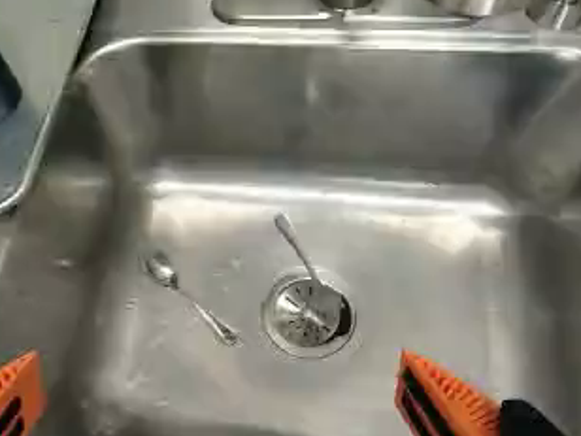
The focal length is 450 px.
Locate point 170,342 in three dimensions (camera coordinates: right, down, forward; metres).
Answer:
(-0.149, 0.155, 0.533)

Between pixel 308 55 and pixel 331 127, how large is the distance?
100mm

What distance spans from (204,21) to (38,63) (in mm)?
174

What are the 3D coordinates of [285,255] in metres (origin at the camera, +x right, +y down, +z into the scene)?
(-0.009, 0.050, 0.594)

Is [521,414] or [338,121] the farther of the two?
[338,121]

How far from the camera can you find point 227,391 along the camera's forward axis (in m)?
0.514

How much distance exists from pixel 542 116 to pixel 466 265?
18.5 centimetres

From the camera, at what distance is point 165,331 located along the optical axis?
0.538 m

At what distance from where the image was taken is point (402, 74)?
492mm

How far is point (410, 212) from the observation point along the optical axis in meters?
0.623

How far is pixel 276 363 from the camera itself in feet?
1.748

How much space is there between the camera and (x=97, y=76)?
0.455m

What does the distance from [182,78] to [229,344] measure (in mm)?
314

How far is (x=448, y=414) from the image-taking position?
0.474 feet

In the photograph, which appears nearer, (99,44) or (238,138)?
(99,44)

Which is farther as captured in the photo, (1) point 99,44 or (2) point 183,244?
(2) point 183,244

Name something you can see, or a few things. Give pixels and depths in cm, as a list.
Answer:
- sink [559, 336]: 52.8 cm

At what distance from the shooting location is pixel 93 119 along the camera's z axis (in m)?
0.467
